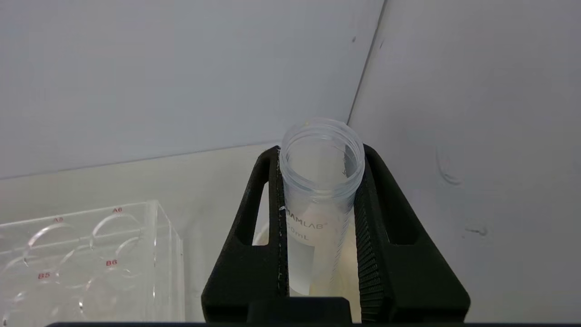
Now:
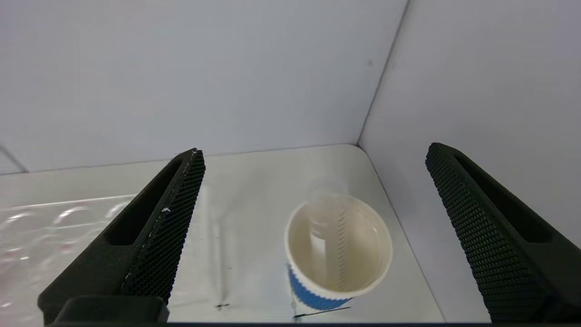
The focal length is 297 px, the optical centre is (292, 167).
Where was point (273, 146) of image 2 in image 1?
[246, 142]
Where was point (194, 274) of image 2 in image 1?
[151, 300]
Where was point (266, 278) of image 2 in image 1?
hidden
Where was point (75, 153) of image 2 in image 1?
[7, 161]
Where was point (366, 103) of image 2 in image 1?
[350, 90]
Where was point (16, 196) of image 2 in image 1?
out of view
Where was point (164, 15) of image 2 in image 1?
out of view
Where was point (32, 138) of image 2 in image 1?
out of view
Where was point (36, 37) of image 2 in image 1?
out of view
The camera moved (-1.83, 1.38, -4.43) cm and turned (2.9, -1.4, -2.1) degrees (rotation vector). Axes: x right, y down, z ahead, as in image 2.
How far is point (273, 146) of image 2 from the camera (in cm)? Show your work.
Match in image 1: (246, 142)
Lens distortion: small
Corrected for the turn = (246, 142) rotated by (-2.9, 1.4, 2.1) degrees = (254, 156)
Parallax in x = 254 - 273 = -19 px
Pixels from centre = 254 - 292 = -38 px
Depth = (focal length × move right - pixels from centre × move ahead) / parallax = (297 × (-1.83) - (-38) × (-4.43)) / (-19) = (-543.51 - 168.34) / (-19) = -711.85 / (-19) = 37.5 cm
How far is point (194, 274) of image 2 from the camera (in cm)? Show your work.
Match in image 1: (151, 300)
Lens distortion: small
Corrected for the turn = (151, 300) rotated by (-2.9, 1.4, 2.1) degrees = (151, 312)
Parallax in x = 151 - 194 = -43 px
Pixels from centre = 151 - 292 = -141 px
Depth = (focal length × move right - pixels from centre × move ahead) / parallax = (297 × (-1.83) - (-141) × (-4.43)) / (-43) = (-543.51 - 624.63) / (-43) = -1168.14 / (-43) = 27.2 cm
